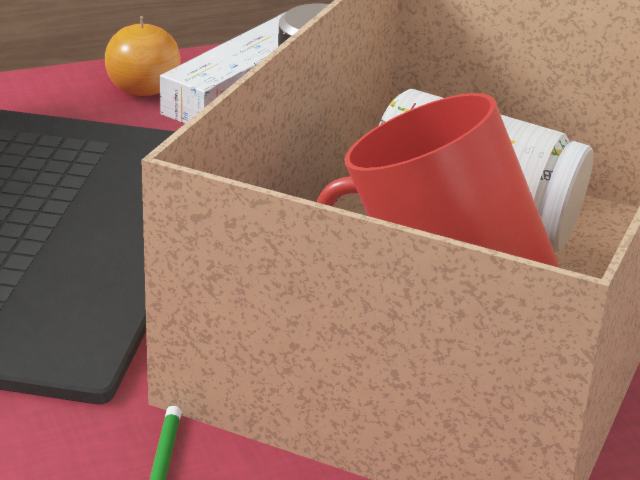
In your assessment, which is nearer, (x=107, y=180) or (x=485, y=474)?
(x=485, y=474)

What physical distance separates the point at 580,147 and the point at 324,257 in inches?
9.15

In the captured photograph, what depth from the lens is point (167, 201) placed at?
76.5 cm

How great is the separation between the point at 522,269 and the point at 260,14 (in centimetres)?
86.6

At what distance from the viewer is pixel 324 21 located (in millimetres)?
942

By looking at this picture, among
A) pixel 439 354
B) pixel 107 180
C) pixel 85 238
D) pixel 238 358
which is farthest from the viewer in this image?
pixel 107 180

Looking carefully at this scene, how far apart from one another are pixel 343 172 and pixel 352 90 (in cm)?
6.6

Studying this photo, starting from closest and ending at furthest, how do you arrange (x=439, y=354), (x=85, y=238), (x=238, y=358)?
(x=439, y=354) < (x=238, y=358) < (x=85, y=238)

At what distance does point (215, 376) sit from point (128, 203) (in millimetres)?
250

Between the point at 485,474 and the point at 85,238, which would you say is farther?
the point at 85,238

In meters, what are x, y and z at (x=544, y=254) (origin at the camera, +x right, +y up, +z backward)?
(0.128, -0.008, -0.797)

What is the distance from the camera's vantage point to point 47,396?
2.783 ft

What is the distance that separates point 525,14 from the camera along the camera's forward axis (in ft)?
3.392

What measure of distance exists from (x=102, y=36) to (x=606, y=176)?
1.974ft

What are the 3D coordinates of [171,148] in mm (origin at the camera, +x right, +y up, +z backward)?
(-83, 51, -779)

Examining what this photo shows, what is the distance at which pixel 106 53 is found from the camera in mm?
1182

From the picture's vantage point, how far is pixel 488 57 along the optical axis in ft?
3.488

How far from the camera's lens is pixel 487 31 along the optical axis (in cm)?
105.3

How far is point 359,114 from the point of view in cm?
105.7

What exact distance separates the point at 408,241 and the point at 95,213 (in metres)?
0.367

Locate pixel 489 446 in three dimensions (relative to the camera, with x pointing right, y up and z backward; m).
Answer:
(0.092, -0.111, -0.752)

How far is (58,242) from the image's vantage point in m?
0.977
